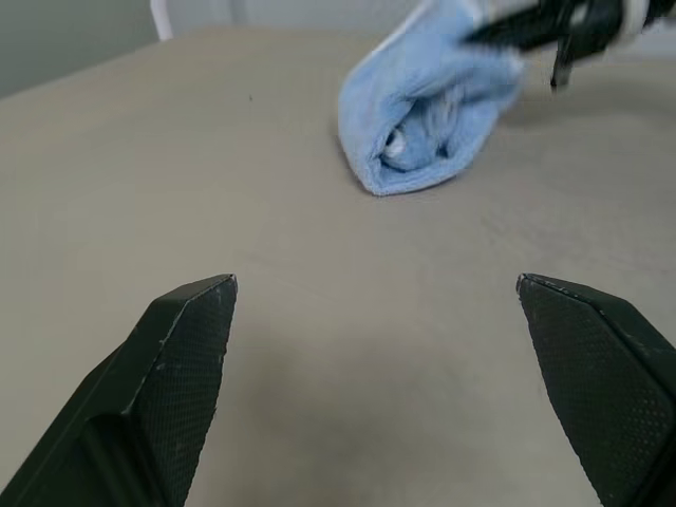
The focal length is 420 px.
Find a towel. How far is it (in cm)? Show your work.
Location: (420, 105)
Edge pixels: (355, 171), (484, 46)
Size in the image = sqrt((484 - 355)^2 + (171 - 46)^2) = 180 px
Actual size ≈ 11.9 cm
Distance from the camera = focal length * actual size / size in the image = 420 * 11.9 / 180 = 27.8 cm
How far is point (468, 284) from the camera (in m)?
0.226
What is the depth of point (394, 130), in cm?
29.2
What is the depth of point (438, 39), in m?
0.276
